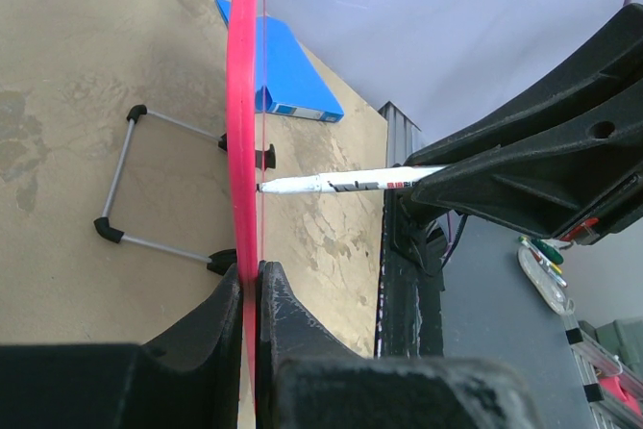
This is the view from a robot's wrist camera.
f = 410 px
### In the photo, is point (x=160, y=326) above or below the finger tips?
Below.

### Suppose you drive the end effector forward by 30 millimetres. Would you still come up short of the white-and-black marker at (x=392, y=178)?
Yes.

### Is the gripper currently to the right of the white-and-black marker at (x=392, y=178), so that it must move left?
No.

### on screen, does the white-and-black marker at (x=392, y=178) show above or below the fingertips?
Above.

